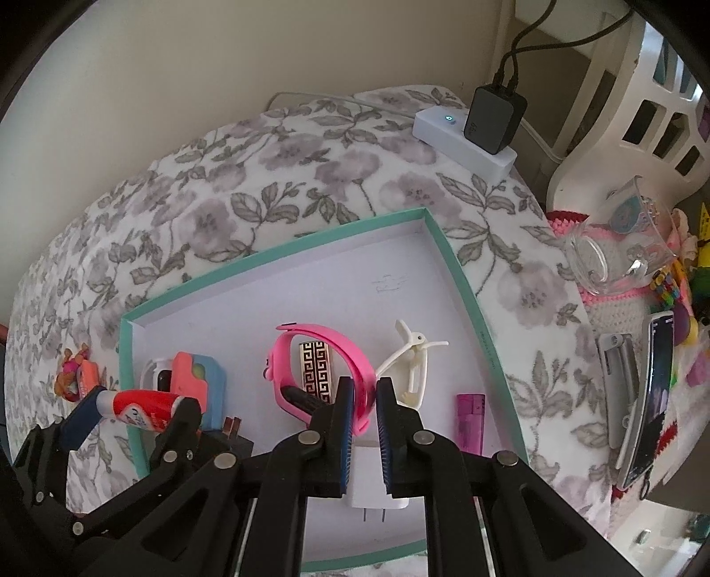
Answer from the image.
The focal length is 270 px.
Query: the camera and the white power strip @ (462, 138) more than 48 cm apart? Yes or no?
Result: No
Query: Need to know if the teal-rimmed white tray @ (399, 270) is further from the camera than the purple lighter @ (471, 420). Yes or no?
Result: Yes
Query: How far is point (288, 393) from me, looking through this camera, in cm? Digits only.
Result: 13.9
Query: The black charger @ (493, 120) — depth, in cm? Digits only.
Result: 18.4
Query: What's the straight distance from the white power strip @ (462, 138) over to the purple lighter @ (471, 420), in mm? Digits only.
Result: 264
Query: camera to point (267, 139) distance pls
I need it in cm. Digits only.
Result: 28.4
